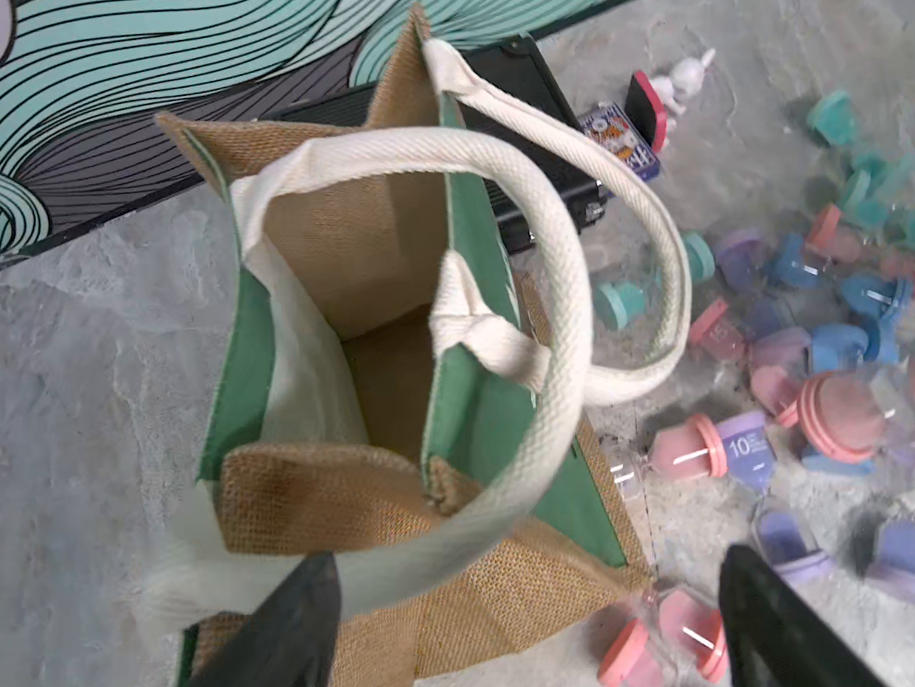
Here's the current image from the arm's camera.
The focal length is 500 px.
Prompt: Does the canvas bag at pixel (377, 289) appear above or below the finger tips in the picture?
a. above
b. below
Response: a

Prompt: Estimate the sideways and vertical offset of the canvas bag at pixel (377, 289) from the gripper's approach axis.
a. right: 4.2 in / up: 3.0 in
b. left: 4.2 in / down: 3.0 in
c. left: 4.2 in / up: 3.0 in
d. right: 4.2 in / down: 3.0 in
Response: b

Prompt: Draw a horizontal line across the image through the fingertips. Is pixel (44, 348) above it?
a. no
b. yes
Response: b

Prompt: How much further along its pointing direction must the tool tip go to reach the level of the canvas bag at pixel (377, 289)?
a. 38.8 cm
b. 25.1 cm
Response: b

